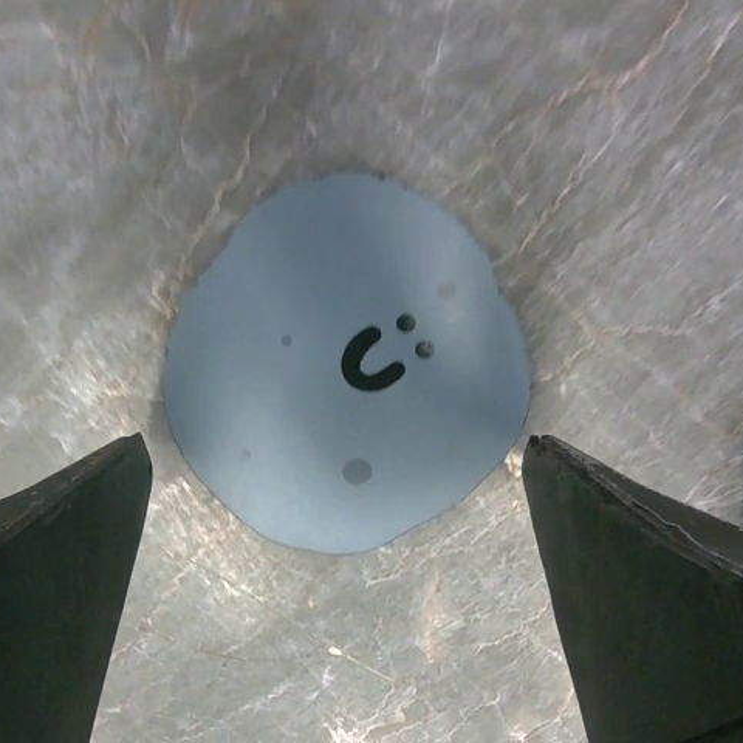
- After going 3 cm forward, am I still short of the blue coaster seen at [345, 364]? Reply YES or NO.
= NO
